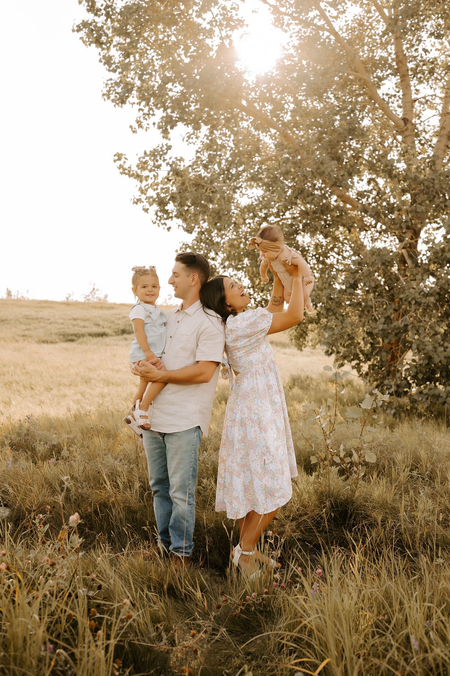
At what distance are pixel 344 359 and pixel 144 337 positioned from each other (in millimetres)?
5861

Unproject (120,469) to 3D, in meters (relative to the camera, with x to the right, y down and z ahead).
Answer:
(-1.11, 1.39, 4.96)

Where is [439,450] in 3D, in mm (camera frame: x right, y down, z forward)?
(2390, 1258, 5246)

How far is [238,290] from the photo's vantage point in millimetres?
3520

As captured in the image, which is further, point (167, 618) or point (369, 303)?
point (369, 303)

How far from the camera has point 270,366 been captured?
3408 mm

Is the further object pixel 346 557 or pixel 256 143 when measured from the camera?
pixel 256 143

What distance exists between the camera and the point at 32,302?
3353 centimetres

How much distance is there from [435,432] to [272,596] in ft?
14.7

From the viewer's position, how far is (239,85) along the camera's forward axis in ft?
28.4

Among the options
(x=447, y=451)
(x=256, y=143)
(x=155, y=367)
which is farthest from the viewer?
(x=256, y=143)

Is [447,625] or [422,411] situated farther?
[422,411]

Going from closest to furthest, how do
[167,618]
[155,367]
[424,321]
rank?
[167,618] < [155,367] < [424,321]

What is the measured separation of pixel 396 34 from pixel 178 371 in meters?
8.32

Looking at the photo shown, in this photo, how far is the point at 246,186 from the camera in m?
8.73

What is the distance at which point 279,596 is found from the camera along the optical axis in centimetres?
262

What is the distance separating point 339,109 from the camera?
774 centimetres

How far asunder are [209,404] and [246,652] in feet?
5.13

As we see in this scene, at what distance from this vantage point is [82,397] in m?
10.9

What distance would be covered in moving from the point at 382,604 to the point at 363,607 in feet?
0.66

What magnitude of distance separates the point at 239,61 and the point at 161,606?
9130mm

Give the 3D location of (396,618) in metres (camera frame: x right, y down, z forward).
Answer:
(0.83, 1.36, 2.28)

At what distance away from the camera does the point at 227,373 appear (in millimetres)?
3566
